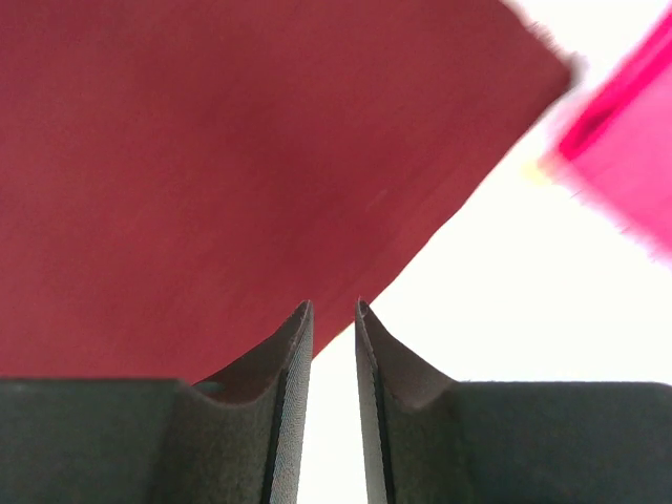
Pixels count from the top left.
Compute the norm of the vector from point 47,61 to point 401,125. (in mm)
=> 189
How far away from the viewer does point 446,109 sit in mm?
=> 231
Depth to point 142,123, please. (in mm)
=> 222
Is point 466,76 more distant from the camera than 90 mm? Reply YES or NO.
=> YES
